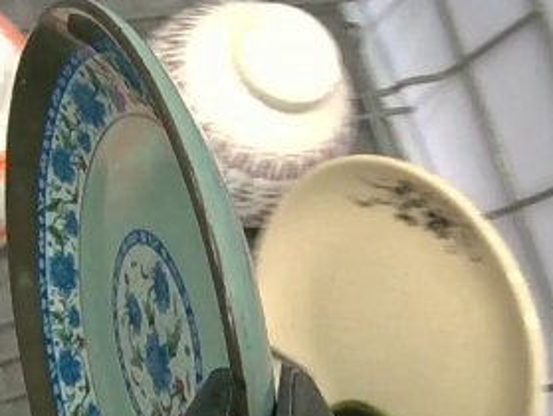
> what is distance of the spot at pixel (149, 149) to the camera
Approx. 17.4 centimeters.
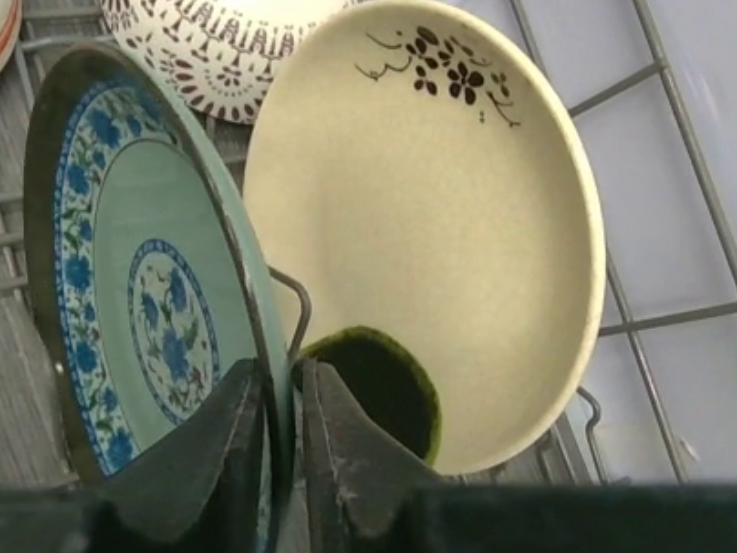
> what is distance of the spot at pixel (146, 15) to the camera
Approx. 25.3 centimeters.
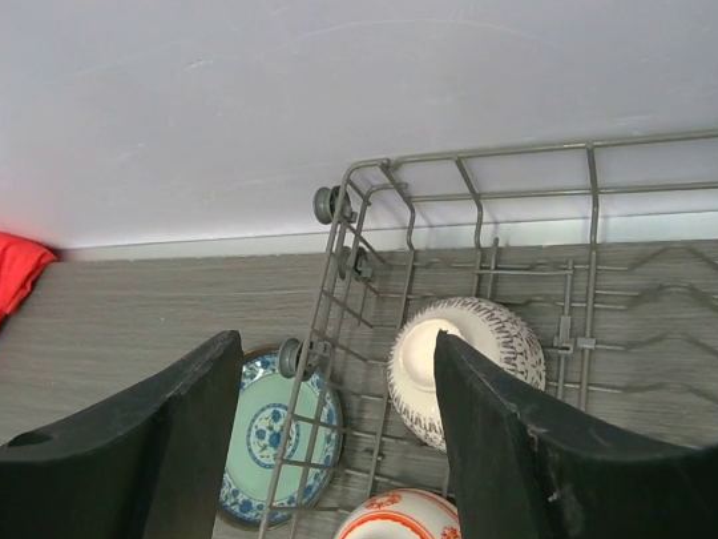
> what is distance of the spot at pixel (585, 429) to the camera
Approx. 7.9 centimeters.
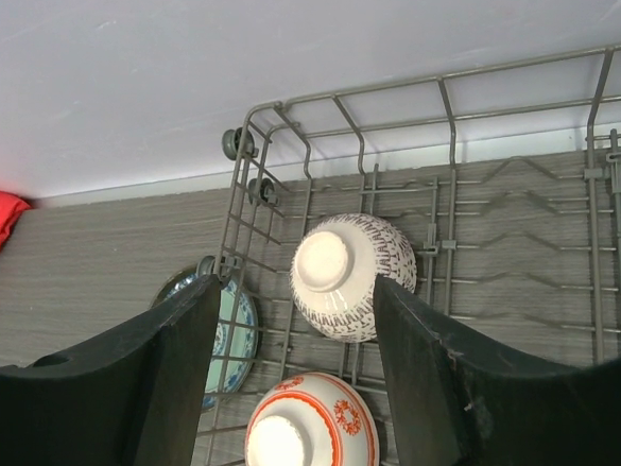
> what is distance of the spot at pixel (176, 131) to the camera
Approx. 42.4 centimeters.
